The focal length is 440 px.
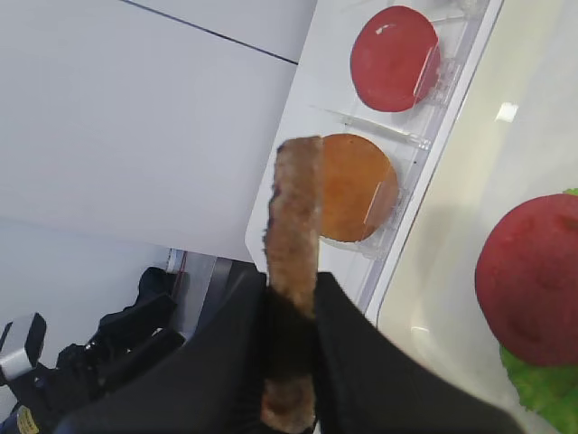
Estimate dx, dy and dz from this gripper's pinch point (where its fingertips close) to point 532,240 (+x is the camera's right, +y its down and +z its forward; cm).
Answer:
(12.2, -0.7, 10.2)

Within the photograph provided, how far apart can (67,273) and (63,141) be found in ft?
2.794

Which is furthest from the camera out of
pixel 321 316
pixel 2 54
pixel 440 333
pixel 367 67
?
pixel 2 54

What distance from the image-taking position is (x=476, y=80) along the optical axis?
303 millimetres

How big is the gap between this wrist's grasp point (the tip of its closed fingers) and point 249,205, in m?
0.749

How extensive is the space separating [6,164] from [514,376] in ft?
2.626

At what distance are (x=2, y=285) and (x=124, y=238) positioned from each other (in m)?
0.865

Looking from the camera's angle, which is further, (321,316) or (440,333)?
(440,333)

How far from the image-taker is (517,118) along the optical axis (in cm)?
28.9

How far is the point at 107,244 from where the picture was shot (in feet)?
4.809

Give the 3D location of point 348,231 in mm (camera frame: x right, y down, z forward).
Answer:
(50, 25, 389)

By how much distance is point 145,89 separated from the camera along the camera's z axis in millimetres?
764

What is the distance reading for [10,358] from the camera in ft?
1.238

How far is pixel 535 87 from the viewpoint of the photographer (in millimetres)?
282

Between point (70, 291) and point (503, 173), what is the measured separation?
1.502 metres

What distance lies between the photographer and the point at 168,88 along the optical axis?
0.773 meters

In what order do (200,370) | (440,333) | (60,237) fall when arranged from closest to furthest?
(200,370) < (440,333) < (60,237)

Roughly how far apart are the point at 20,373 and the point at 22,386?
1.1 cm

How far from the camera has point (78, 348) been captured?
427 millimetres

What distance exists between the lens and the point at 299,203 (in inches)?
4.31

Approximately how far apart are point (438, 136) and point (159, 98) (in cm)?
55.7

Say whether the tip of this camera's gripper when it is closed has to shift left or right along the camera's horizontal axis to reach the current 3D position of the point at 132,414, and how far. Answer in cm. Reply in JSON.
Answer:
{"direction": "left", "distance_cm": 1.9}

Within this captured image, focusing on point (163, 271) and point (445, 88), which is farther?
point (163, 271)

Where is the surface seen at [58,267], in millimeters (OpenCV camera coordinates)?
(-757, 207, 1444)

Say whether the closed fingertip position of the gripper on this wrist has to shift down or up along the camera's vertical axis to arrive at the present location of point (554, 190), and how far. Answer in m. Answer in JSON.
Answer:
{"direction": "up", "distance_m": 0.032}

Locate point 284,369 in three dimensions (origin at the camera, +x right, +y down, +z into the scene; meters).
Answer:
(-0.002, 0.040, 0.107)

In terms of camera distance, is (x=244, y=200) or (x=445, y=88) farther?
(x=244, y=200)
